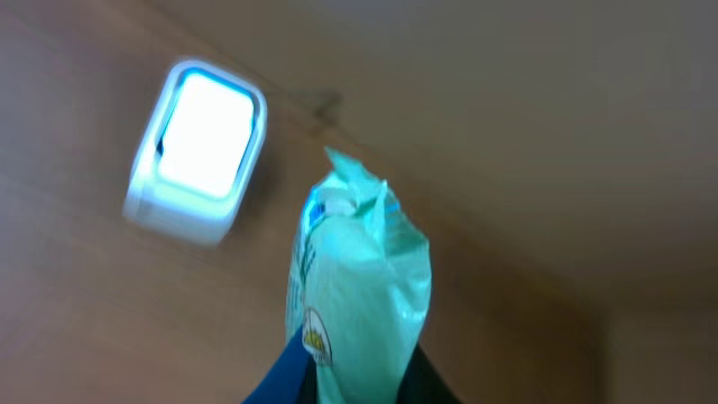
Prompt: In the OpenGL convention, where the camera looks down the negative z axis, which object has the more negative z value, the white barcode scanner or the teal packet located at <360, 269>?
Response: the white barcode scanner

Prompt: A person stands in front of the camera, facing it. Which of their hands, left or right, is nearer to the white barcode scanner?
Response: right

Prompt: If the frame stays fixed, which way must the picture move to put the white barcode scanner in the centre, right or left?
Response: right

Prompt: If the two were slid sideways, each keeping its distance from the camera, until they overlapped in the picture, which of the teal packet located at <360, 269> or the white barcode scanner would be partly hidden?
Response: the white barcode scanner

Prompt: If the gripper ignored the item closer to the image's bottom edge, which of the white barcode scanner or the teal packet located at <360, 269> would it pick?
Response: the white barcode scanner

